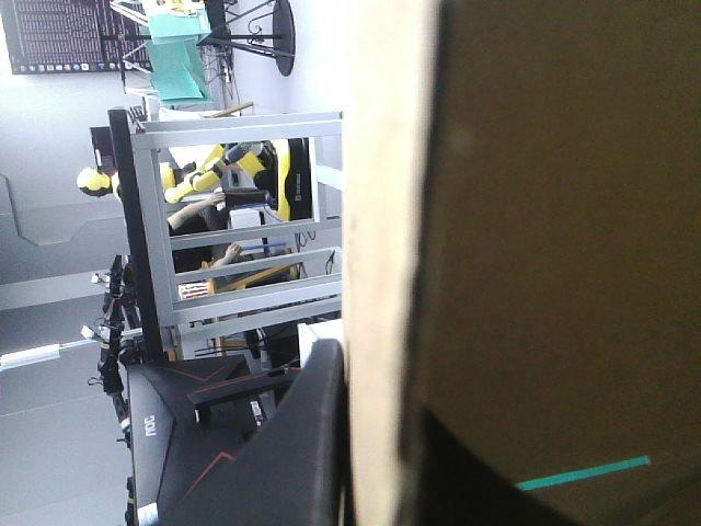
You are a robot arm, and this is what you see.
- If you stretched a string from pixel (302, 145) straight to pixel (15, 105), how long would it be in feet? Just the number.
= 9.6
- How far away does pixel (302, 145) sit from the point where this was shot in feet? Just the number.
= 11.4
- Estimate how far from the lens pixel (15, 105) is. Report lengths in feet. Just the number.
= 15.5
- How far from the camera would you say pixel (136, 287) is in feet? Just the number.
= 5.7
